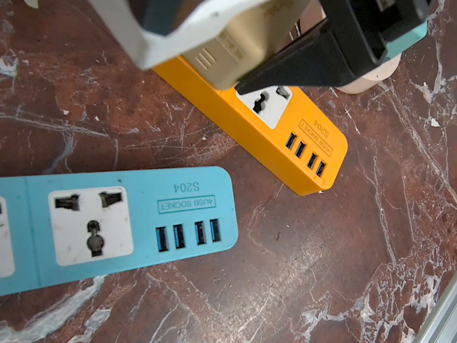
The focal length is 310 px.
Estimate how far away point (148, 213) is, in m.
0.169
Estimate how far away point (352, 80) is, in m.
0.130
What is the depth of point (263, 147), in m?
0.225
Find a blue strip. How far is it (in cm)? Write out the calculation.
Pixel: (37, 227)
Edge pixels: (34, 176), (44, 287)
Apparent size = √((44 - 34)² + (287 - 176)²) = 111 px
True size ≈ 4.9 cm
Distance = focal length · true size / apparent size = 310 · 4.9 / 111 = 13.7 cm
